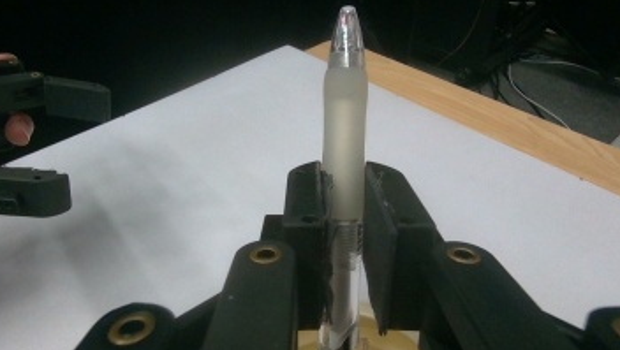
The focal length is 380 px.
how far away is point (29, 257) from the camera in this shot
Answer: That's 29.7cm.
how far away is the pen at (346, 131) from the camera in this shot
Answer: That's 8.0cm.
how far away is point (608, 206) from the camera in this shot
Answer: That's 30.6cm.
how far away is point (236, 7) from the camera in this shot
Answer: That's 77.2cm.
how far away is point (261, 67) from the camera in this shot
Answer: That's 50.8cm.
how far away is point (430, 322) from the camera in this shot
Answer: That's 7.3cm.
